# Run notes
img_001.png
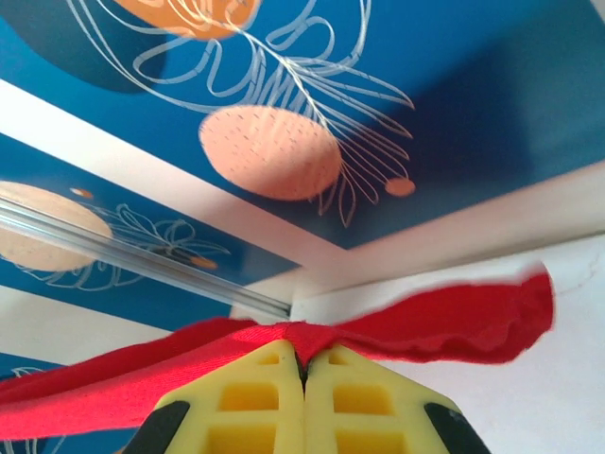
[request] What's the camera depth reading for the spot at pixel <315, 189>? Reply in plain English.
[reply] The scene depth at the spot at pixel <315, 189> is 482 mm.
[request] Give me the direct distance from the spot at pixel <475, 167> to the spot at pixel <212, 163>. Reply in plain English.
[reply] Going straight from the spot at pixel <475, 167> to the spot at pixel <212, 163> covers 308 mm.
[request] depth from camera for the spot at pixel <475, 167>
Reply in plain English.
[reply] The range from the camera to the spot at pixel <475, 167> is 393 mm.
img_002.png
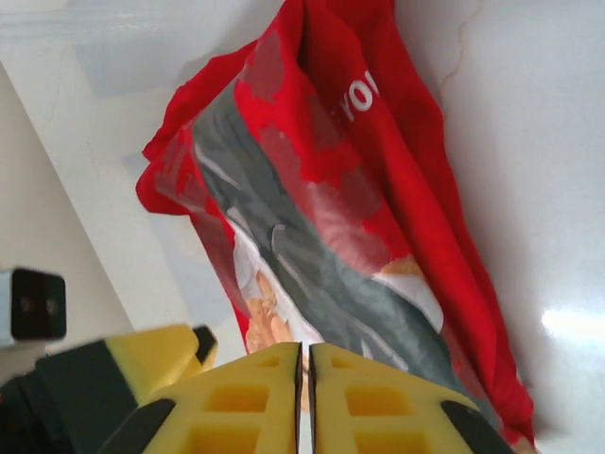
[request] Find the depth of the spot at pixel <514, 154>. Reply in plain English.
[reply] The camera is separated from the spot at pixel <514, 154> by 131 mm.
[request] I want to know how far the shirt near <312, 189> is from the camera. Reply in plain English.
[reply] The camera sees the shirt near <312, 189> at a depth of 112 mm.
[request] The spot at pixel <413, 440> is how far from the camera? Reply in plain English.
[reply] The z-distance from the camera to the spot at pixel <413, 440> is 58 mm.
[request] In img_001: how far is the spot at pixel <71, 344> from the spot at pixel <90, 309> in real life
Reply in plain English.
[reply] The 3D distance between the spot at pixel <90, 309> and the spot at pixel <71, 344> comes to 72 mm.
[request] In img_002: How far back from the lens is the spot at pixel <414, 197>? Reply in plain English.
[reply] The spot at pixel <414, 197> lies at roughly 120 mm from the camera.
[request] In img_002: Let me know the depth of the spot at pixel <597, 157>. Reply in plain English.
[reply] From the lens, the spot at pixel <597, 157> is about 115 mm away.
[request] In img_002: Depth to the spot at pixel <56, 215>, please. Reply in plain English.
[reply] Seen from the camera, the spot at pixel <56, 215> lies at a depth of 628 mm.
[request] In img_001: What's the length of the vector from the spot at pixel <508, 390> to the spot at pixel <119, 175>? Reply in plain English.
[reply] A straight line from the spot at pixel <508, 390> to the spot at pixel <119, 175> would be 595 mm long.
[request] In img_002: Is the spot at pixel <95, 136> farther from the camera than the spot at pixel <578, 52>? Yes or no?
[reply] Yes
